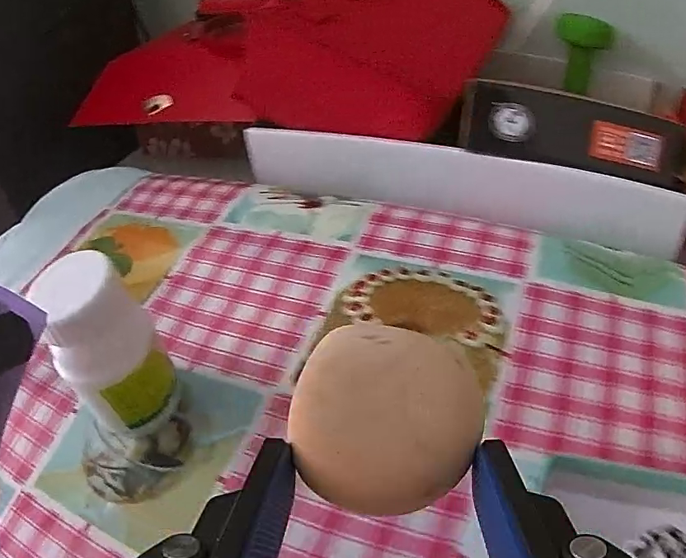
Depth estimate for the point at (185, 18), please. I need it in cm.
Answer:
74.6 centimeters
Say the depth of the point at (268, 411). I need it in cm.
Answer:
27.5 centimeters
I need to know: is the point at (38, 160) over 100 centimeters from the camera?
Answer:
No
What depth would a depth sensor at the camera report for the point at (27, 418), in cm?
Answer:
28.2 centimeters
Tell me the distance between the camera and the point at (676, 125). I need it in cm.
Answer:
32.8 centimeters
